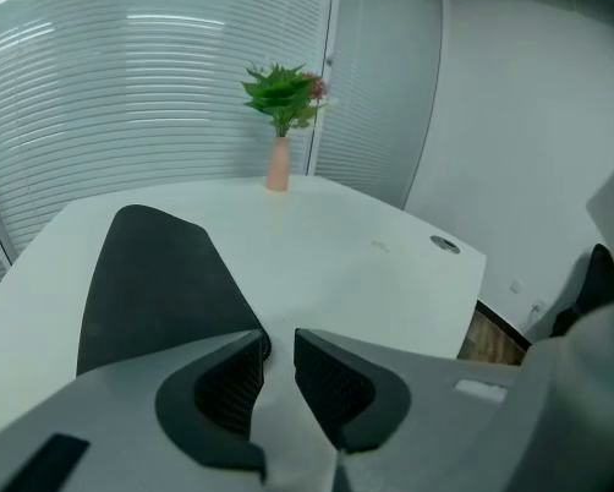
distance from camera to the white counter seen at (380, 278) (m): 0.230
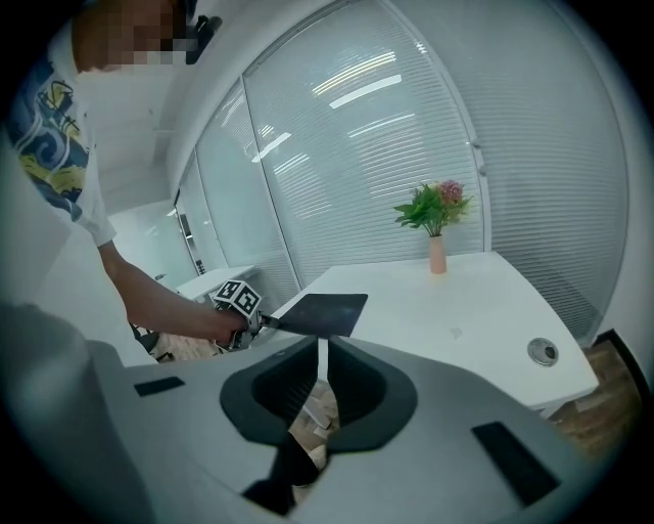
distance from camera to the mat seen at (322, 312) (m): 0.484
